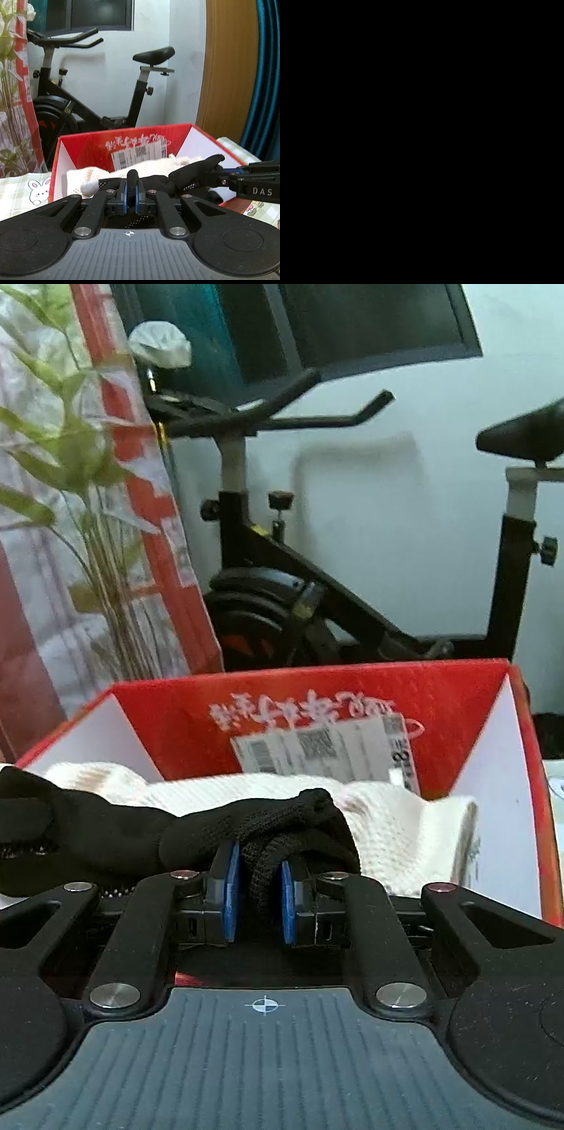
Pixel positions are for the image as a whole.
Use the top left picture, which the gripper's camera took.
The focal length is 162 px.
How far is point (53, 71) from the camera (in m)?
0.83
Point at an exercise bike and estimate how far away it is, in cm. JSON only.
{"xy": [84, 111], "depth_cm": 95.0}
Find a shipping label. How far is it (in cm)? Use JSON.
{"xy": [139, 155], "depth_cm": 36.8}
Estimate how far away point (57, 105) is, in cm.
88.3
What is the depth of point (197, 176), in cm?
19.3
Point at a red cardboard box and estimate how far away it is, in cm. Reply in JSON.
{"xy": [90, 148], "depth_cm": 32.7}
